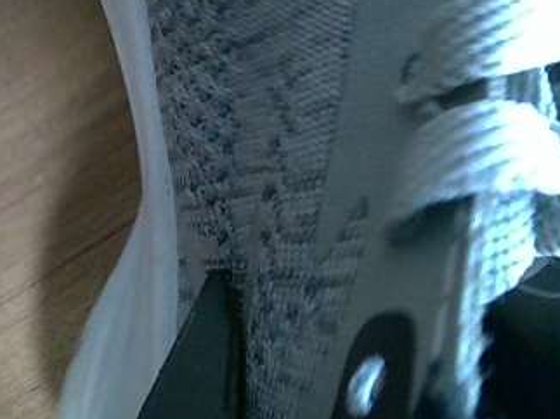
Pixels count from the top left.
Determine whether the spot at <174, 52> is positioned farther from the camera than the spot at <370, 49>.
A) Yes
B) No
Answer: A
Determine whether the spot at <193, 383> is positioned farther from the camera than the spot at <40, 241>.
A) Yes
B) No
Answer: B
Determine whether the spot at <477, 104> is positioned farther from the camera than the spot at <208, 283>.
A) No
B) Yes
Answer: A
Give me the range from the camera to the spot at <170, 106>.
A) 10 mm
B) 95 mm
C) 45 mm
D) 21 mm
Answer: B
